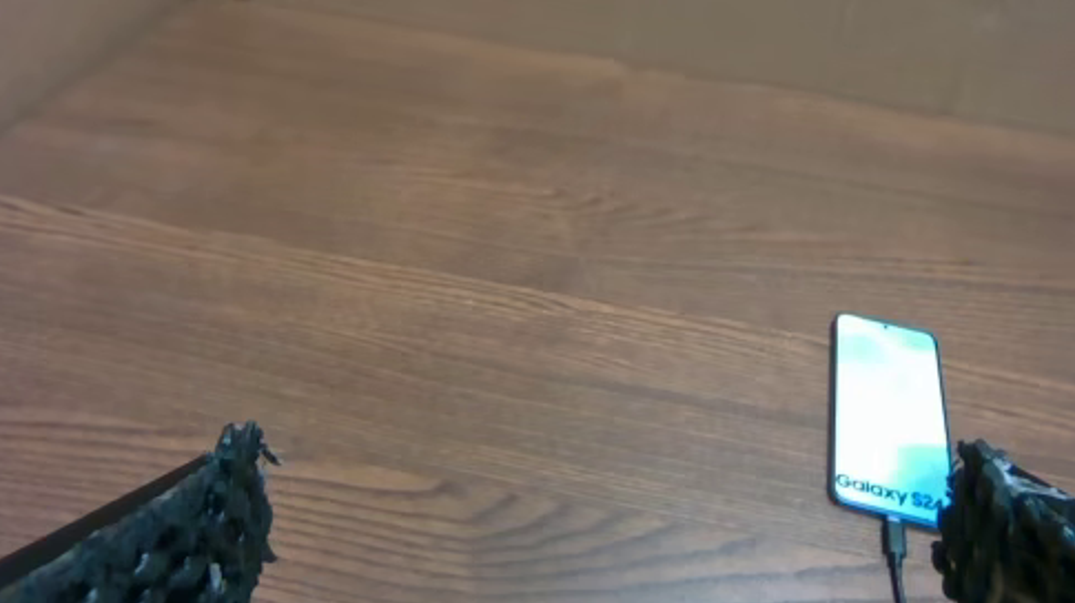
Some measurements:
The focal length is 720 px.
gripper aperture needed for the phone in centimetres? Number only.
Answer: 7.9
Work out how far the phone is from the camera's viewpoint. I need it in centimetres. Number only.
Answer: 45.1
